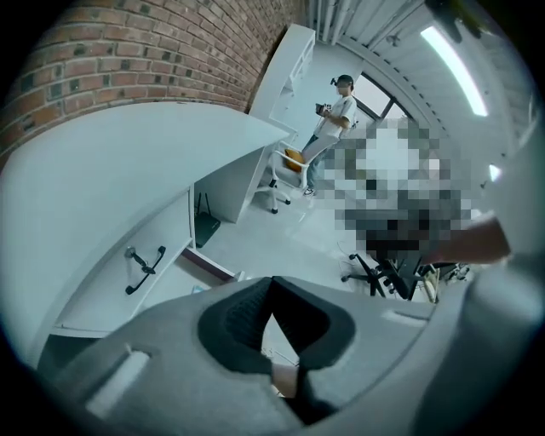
The range from the camera to the point at x=251, y=137 is 35.1 centimetres.
Between the white chair at pixel x=285, y=174 and the point at x=213, y=272, the one more in the foreground is the point at x=213, y=272.
The point at x=197, y=131 sits 23.7 centimetres from the camera.
The range from the camera to the point at x=229, y=278 is 42.5 centimetres.
Relative to the camera, the point at x=163, y=156 sits at a depth of 13.5 centimetres.
